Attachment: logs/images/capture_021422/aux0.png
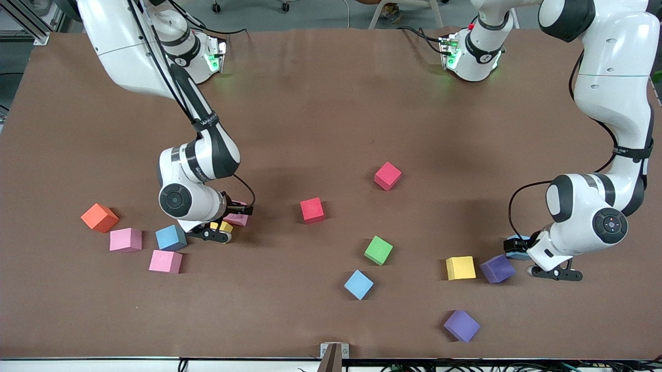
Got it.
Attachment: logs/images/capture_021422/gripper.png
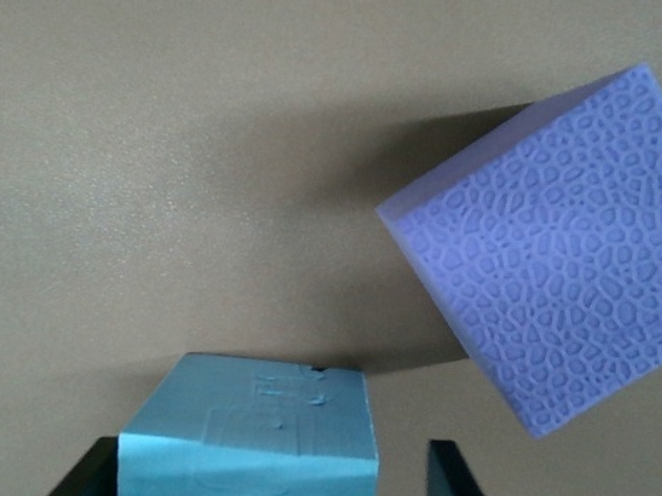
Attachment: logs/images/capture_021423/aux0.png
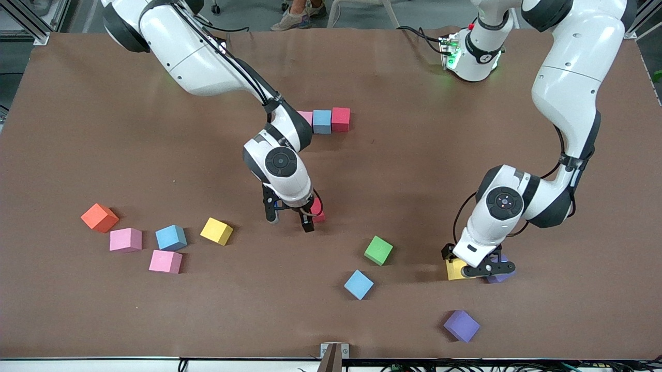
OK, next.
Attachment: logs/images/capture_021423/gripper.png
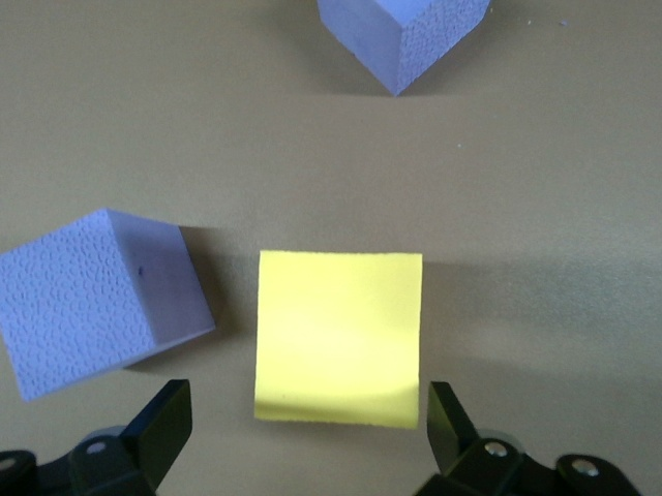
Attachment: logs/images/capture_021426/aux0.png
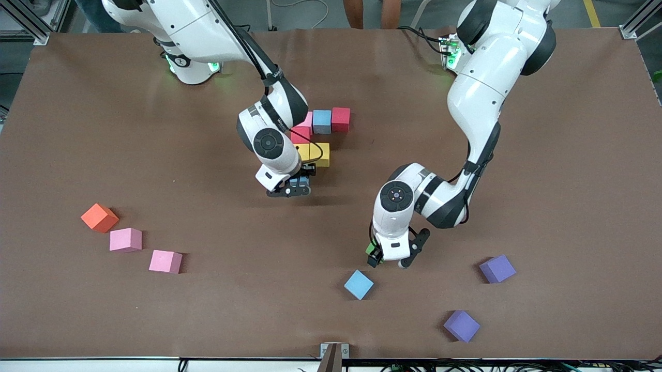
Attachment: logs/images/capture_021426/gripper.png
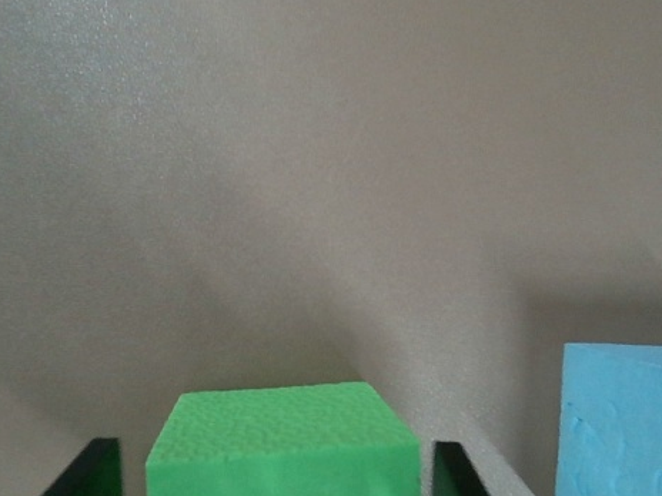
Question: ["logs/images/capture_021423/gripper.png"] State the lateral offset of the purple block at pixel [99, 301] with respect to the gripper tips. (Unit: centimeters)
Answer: The lateral shift required before the jaws line up with the purple block at pixel [99, 301] is 8.2 cm left.

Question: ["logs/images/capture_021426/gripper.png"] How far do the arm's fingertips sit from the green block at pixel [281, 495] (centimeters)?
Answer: Distance from the claw tips to the green block at pixel [281, 495] is estimated at 5.1 cm.

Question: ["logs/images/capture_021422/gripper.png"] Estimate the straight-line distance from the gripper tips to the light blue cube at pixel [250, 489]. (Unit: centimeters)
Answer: Measured at the fingertips, my distance to the light blue cube at pixel [250, 489] is 3.7 cm.

